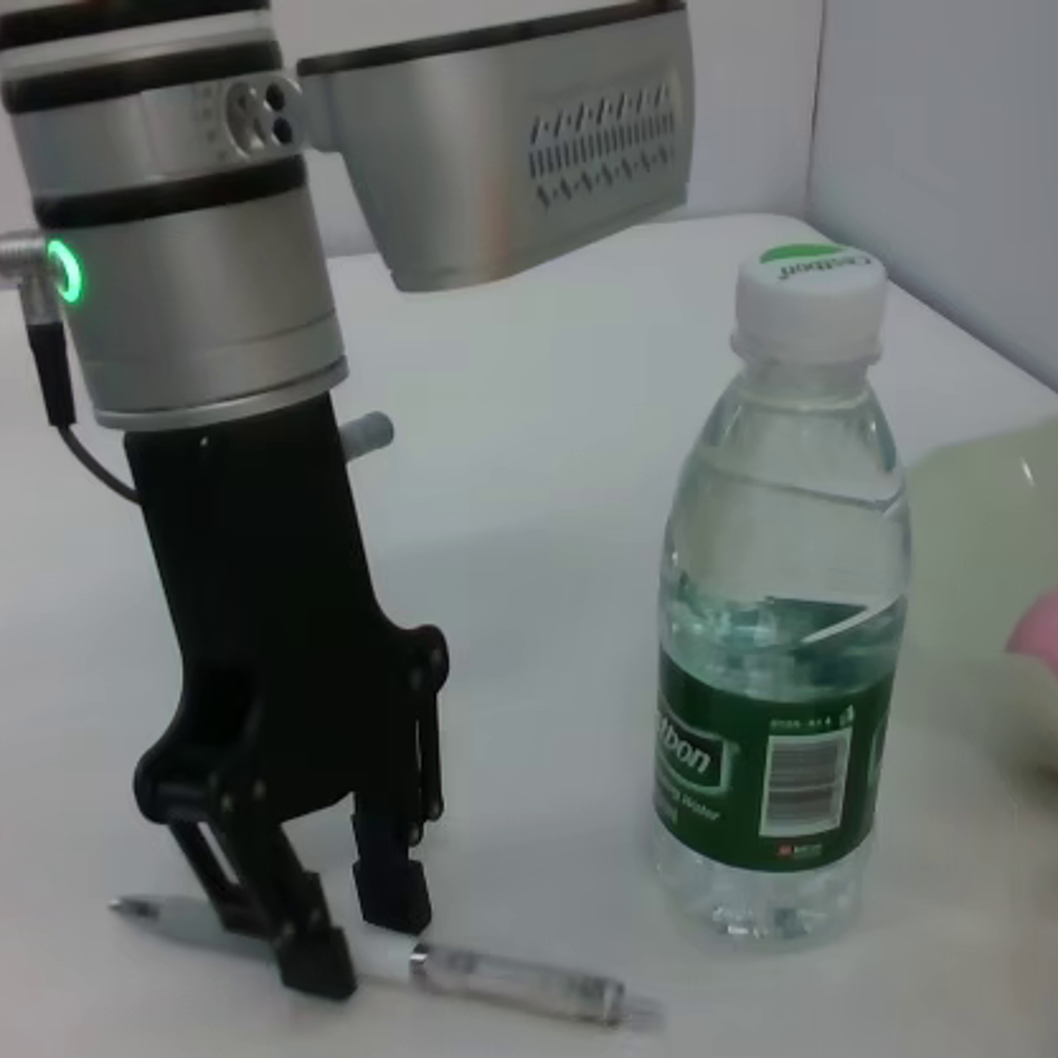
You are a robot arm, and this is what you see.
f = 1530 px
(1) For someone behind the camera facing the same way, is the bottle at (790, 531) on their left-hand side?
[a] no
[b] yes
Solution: a
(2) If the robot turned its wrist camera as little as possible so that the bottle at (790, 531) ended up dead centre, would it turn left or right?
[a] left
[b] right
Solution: b
